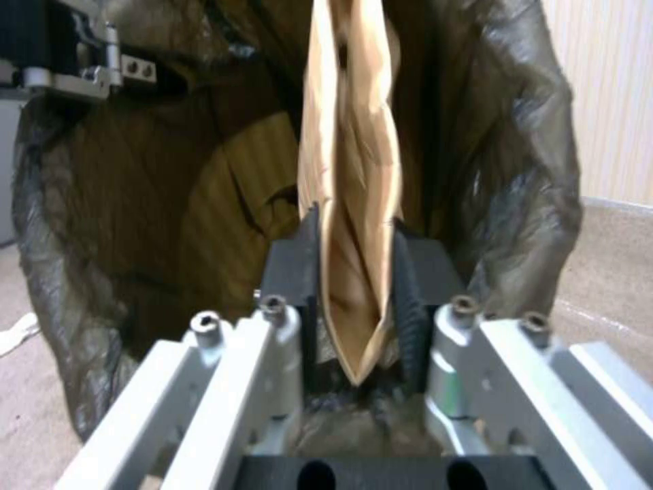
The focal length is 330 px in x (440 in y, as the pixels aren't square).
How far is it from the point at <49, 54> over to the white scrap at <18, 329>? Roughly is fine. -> approx 100 cm
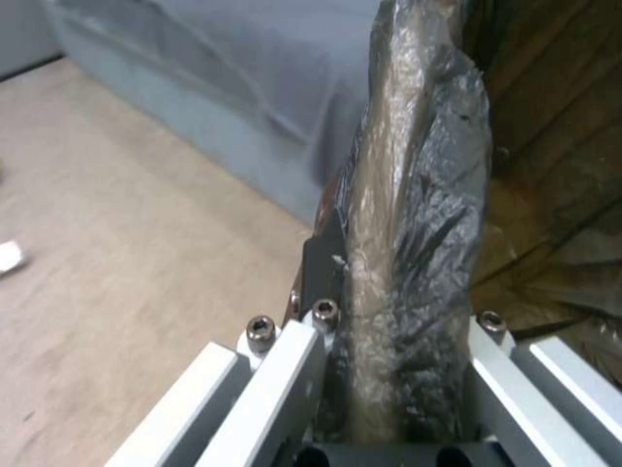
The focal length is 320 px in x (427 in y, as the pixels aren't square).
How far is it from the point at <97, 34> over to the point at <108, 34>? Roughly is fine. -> approx 13 cm
